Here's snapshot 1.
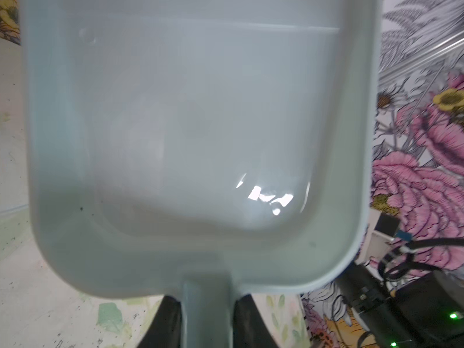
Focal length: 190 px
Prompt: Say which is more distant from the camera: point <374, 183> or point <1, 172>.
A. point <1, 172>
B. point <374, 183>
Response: B. point <374, 183>

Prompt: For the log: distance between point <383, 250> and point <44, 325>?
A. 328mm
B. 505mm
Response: B. 505mm

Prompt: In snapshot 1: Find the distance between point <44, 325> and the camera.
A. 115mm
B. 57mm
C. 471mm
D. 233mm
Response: D. 233mm

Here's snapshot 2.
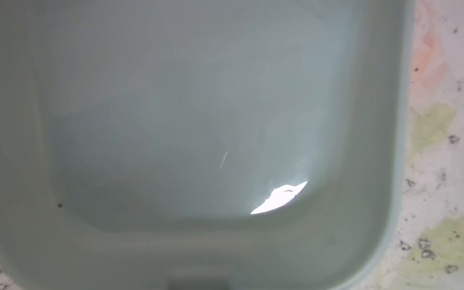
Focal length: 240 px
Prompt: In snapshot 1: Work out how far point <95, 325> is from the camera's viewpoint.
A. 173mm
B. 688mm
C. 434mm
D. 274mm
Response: D. 274mm

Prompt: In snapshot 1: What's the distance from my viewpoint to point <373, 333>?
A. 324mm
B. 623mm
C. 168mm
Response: A. 324mm

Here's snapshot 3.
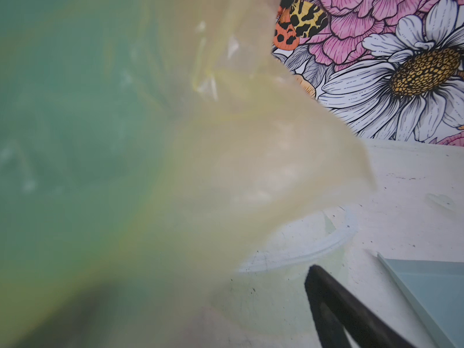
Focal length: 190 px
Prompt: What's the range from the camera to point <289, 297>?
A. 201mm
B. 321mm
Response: A. 201mm

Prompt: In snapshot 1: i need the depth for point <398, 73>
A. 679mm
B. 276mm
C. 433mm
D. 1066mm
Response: A. 679mm

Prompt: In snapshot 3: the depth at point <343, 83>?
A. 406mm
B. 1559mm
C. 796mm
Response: A. 406mm

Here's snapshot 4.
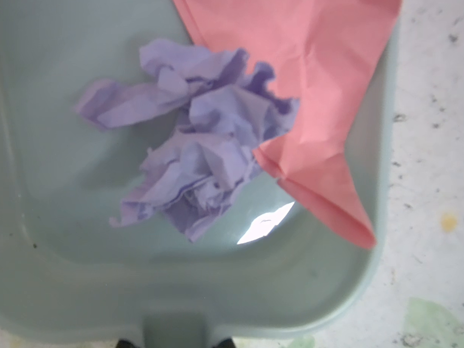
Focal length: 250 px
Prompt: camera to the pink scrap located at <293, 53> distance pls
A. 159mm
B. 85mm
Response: B. 85mm

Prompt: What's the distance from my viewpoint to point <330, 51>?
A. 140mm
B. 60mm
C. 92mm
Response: C. 92mm

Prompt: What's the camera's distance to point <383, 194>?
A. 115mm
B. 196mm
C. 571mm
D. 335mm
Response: A. 115mm

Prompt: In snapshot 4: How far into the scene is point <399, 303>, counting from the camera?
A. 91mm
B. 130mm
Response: B. 130mm

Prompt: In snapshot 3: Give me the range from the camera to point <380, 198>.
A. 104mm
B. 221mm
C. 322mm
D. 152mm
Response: C. 322mm

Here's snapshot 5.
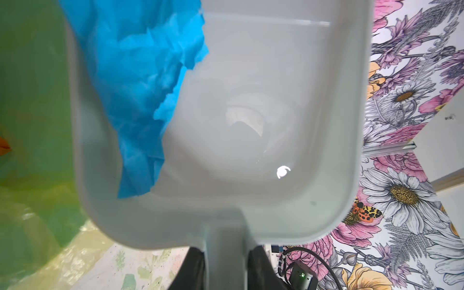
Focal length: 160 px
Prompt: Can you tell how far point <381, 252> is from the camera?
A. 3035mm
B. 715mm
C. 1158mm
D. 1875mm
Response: B. 715mm

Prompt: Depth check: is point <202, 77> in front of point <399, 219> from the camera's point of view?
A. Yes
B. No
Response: A. Yes

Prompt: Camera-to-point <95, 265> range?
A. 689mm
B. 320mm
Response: B. 320mm

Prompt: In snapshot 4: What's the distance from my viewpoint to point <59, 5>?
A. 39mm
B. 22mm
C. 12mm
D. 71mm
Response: D. 71mm

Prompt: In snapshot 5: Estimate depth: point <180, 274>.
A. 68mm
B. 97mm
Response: A. 68mm

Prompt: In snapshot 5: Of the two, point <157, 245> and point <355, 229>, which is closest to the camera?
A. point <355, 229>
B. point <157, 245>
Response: B. point <157, 245>

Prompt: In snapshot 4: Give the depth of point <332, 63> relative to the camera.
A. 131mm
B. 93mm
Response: B. 93mm

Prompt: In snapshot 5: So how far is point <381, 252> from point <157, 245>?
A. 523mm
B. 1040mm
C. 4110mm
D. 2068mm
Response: B. 1040mm

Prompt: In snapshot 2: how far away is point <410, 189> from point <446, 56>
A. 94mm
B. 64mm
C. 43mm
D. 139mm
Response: B. 64mm

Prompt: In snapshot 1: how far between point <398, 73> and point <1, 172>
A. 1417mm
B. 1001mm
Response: B. 1001mm

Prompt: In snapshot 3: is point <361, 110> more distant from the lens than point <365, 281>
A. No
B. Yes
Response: B. Yes

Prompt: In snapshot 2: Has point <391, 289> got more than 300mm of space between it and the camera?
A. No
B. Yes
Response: A. No

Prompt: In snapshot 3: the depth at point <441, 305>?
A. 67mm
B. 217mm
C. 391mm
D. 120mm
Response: B. 217mm

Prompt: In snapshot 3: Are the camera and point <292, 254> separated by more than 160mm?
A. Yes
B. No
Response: A. Yes

